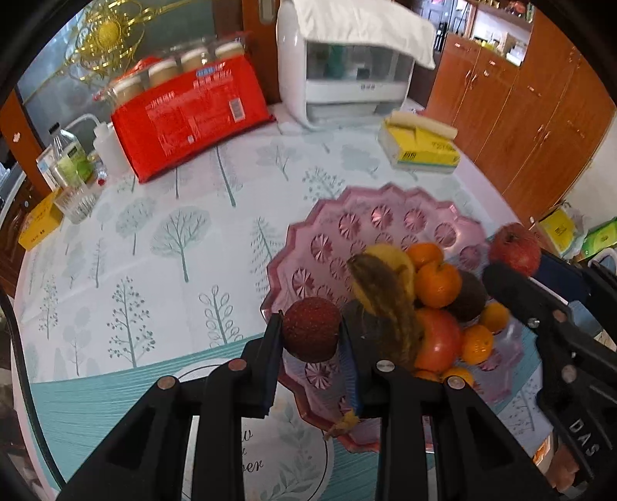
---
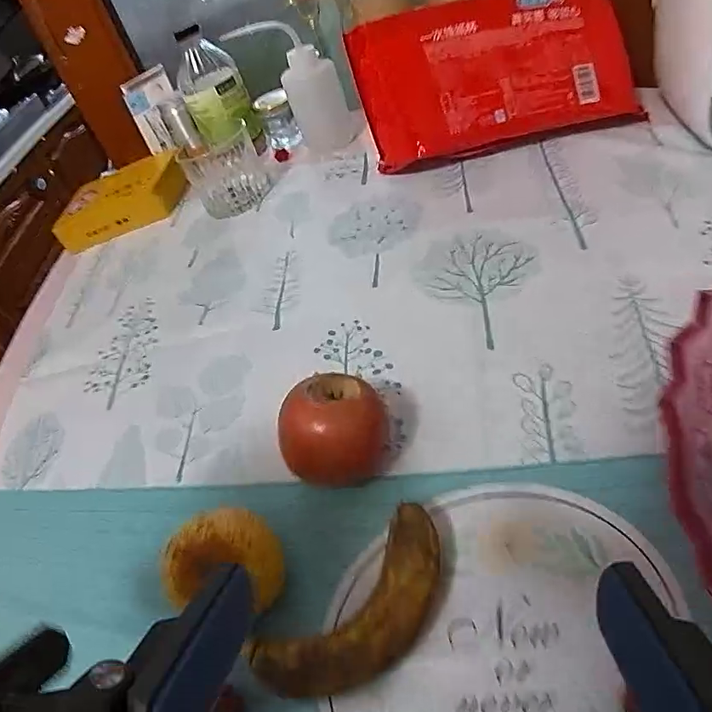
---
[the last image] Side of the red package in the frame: right.
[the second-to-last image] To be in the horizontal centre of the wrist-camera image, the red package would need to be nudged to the right.
